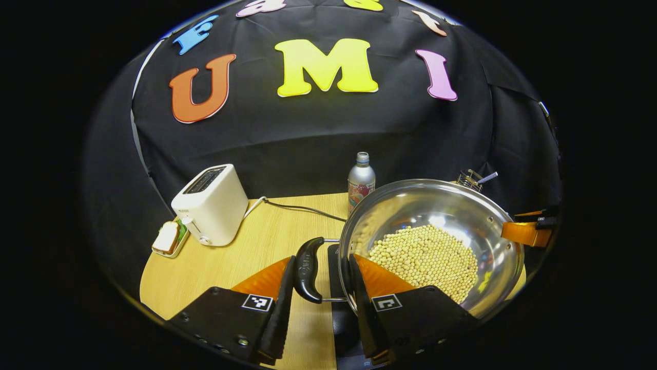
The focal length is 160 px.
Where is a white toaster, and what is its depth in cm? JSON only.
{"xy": [210, 203], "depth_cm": 28.4}
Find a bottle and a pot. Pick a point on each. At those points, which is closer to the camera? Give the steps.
Bottle: at (361, 182), depth ≈ 33.1 cm
Pot: at (436, 241), depth ≈ 20.0 cm
Compare the depths: 20.0 < 33.1
Answer: pot
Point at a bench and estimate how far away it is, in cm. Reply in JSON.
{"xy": [241, 257], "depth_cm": 30.6}
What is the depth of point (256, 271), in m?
0.275
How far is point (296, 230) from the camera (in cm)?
38.1
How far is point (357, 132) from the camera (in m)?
0.539
